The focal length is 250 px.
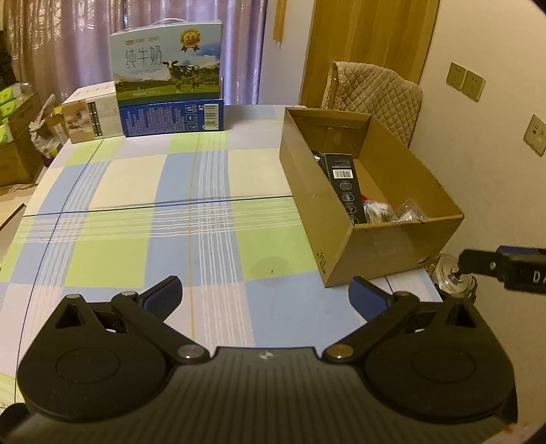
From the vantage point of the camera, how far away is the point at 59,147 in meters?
0.887

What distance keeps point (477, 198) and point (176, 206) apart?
2.917ft

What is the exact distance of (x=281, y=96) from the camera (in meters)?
1.031

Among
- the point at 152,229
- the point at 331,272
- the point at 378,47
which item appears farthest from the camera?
the point at 378,47

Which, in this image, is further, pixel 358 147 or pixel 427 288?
pixel 358 147

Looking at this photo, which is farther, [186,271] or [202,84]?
[202,84]

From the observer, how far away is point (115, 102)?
53.2 centimetres

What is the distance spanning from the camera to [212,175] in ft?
1.695

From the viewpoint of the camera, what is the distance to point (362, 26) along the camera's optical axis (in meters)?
0.634

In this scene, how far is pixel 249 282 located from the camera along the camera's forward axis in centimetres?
35.3

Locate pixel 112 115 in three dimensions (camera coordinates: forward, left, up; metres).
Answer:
(0.555, 0.410, 0.271)

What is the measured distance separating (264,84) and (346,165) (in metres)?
1.233

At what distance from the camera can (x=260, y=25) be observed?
1194 millimetres

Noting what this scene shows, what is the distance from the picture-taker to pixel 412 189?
425mm

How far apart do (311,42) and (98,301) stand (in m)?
0.864

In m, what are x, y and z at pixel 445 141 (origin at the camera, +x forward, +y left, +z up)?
(0.740, -0.662, 0.278)

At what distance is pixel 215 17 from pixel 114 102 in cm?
105.8

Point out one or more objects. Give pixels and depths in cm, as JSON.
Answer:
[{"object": "cow", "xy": [170, 64], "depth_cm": 49.5}, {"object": "table", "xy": [143, 219], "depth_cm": 41.9}, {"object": "blue box", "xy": [172, 118], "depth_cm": 59.5}, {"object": "white box", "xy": [92, 116], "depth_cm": 53.4}]
